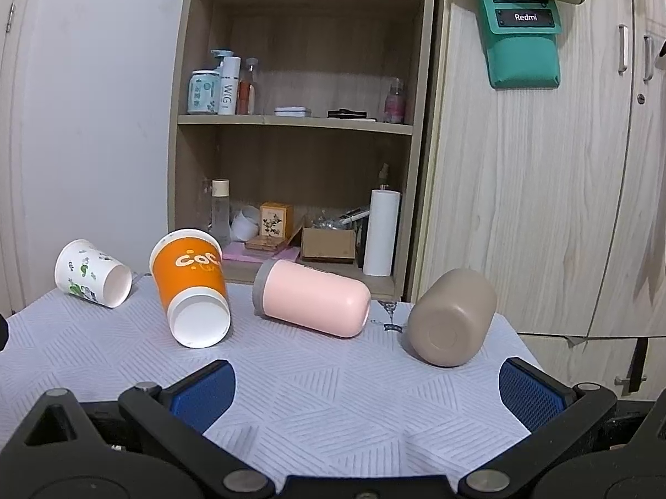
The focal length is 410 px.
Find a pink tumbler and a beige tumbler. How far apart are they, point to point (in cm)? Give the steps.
Pink tumbler: at (289, 292), depth ≈ 40.1 cm
Beige tumbler: at (448, 322), depth ≈ 36.0 cm
Difference in the image plane ≈ 15.1 cm
Depth difference = 40.1 - 36.0 = 4.1 cm
Straight-line distance = √(difference in the image plane² + depth difference²) = √(15.1² + 4.1²) = 15.6 cm
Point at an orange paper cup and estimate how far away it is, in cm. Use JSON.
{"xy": [185, 259], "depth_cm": 38.5}
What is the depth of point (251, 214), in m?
0.984
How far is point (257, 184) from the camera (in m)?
1.015
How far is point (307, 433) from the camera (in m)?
0.271
